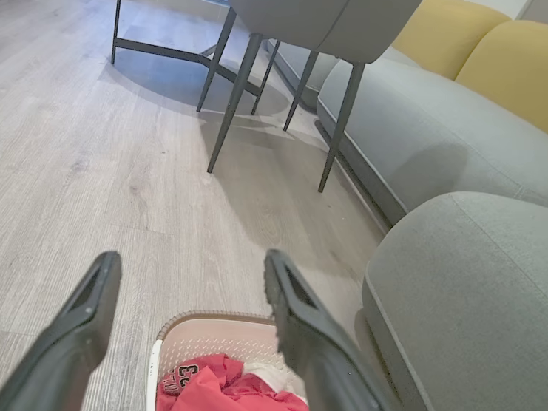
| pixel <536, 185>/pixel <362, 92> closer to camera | Pixel <536, 185>. |
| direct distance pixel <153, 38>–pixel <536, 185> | 2094 mm. |
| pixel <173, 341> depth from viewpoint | 492 mm. |
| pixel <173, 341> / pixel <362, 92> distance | 1249 mm. |
